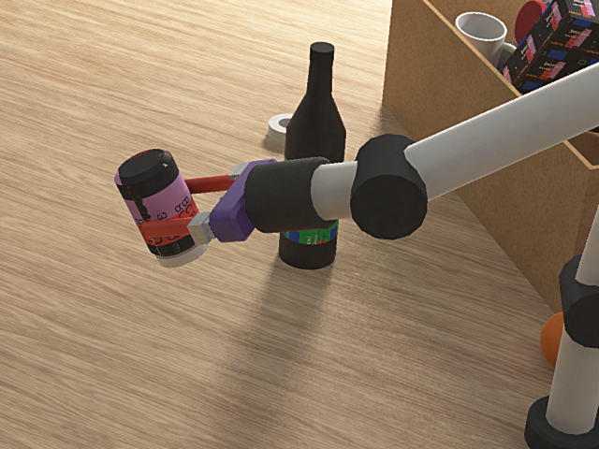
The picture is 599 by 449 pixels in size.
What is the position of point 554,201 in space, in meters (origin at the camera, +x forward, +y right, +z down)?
(1.739, 0.316, -0.028)

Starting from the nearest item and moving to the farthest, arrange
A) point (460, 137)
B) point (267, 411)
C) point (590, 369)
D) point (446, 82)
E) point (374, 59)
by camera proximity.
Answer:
point (460, 137)
point (590, 369)
point (267, 411)
point (446, 82)
point (374, 59)

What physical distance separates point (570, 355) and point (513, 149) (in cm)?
29.9

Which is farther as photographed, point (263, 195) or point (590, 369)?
point (590, 369)

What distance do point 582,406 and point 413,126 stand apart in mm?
723

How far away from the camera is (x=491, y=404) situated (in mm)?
1618

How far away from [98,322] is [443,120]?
613 millimetres

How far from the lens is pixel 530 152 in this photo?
1.294 m

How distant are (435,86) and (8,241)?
648mm

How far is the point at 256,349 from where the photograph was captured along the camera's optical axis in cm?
167.9

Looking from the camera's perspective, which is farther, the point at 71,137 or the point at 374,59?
the point at 374,59

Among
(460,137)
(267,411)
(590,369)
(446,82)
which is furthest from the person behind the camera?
(446,82)

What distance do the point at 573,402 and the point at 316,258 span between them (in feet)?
1.441

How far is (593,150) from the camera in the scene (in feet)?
7.011

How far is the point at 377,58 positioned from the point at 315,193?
1088mm

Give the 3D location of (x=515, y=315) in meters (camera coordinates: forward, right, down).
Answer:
(1.768, 0.271, 0.115)

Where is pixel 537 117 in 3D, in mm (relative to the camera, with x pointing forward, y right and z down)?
(1282, 217, -98)

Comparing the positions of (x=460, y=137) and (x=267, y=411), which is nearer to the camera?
(x=460, y=137)

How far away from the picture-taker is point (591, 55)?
1925 mm

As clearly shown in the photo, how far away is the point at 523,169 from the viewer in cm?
180.6

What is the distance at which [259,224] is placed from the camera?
1.355 meters

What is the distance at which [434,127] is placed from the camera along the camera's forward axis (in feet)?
6.738

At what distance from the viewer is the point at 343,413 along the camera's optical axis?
158.8cm
